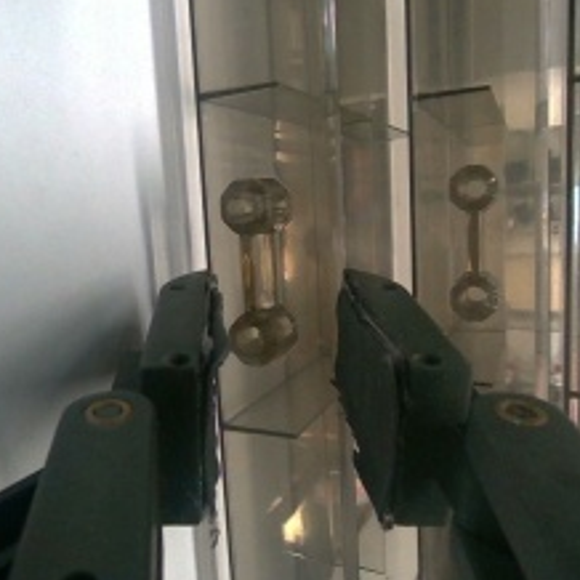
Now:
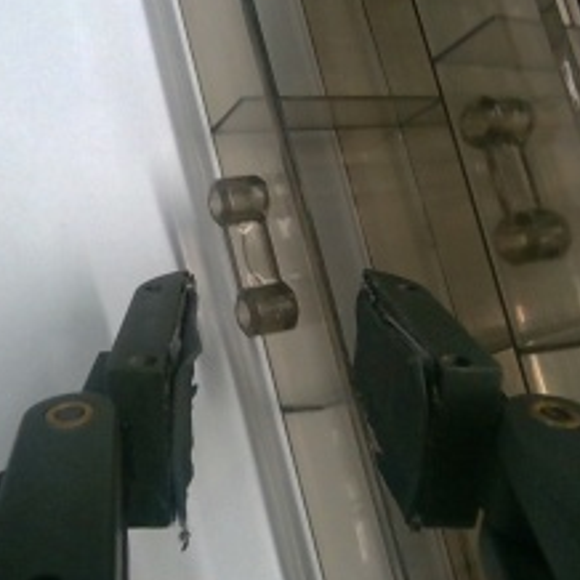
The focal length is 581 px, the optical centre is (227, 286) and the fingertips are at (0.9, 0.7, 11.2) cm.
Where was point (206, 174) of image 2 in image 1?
[180, 148]
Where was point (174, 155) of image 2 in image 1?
[154, 116]
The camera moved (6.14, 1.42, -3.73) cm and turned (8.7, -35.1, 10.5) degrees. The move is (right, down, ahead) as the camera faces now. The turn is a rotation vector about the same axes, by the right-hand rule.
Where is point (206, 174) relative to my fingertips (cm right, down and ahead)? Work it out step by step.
In image 1: (180, 148)
Lens distortion: small
Corrected for the turn = (180, 148) rotated by (-8.7, 35.1, -10.5) degrees = (542, 204)
Parallax in x = 542 - 206 = 336 px
Pixels from centre = 542 - 227 = 315 px
Depth = (focal length * move right - pixels from centre * move ahead) / parallax = (581 * 6.14 - 315 * (-3.73)) / 336 = (3567.34 - (-1174.95)) / 336 = 4742.29 / 336 = 14.1 cm
Right of the camera = (x - centre x) * depth / focal length = (206 - 227) * 14.1 / 581 = -0.5 cm
Down from the camera = (y - centre y) * depth / focal length = (174 - 286) * 14.1 / 581 = -2.7 cm
Offset = (right, down, depth) - fingertips = (-0.5, -2.7, 14.1) - (0.9, 0.7, 11.2) = (-1.4, -3.4, 2.9) cm
Is that point where the fingertips would close? no
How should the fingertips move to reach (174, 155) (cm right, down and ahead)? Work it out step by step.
In image 1: (154, 116)
Lens distortion: small
Corrected for the turn = (154, 116) rotated by (-8.7, 35.1, -10.5) degrees = (504, 180)
Parallax in x = 504 - 174 = 330 px
Pixels from centre = 504 - 227 = 277 px
Depth = (focal length * move right - pixels from centre * move ahead) / parallax = (581 * 6.14 - 277 * (-3.73)) / 330 = (3567.34 - (-1033.21)) / 330 = 4600.55 / 330 = 13.9 cm
Right of the camera = (x - centre x) * depth / focal length = (174 - 227) * 13.9 / 581 = -1.3 cm
Down from the camera = (y - centre y) * depth / focal length = (155 - 286) * 13.9 / 581 = -3.1 cm
Offset = (right, down, depth) - fingertips = (-1.3, -3.1, 13.9) - (0.9, 0.7, 11.2) = (-2.2, -3.8, 2.7) cm
Is that point where the fingertips would close? no
